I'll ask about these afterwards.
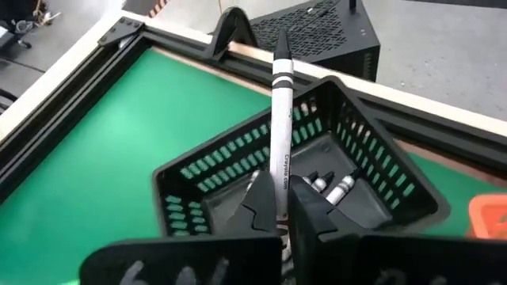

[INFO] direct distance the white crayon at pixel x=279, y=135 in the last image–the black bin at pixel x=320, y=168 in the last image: 0.105 metres
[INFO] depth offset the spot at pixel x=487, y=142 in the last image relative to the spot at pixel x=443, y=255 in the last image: 0.135 metres
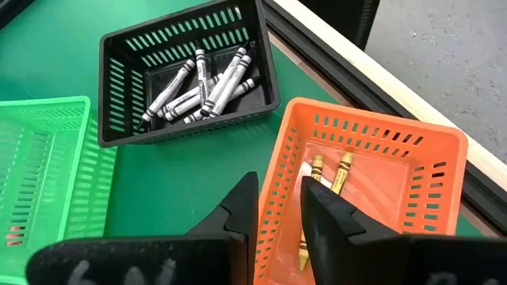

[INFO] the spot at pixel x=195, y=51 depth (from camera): 0.267 metres
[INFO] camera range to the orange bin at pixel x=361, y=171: 0.209 metres
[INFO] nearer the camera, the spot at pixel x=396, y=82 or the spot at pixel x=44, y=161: the spot at pixel x=396, y=82
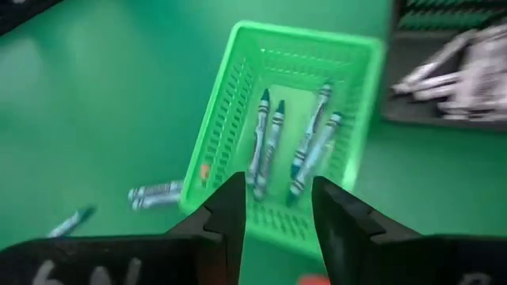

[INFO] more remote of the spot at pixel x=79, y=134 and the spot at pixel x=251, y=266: the spot at pixel x=79, y=134
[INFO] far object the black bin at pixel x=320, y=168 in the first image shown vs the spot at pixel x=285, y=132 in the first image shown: the black bin at pixel x=320, y=168 in the first image shown
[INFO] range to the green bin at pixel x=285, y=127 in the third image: 0.239 metres
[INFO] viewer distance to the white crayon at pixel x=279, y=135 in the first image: 0.113 metres
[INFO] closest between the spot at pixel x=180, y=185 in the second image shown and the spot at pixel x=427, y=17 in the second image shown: the spot at pixel x=180, y=185 in the second image shown
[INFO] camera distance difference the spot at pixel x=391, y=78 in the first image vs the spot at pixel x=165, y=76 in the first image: 0.891 metres
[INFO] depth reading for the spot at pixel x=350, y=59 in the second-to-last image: 0.230 metres
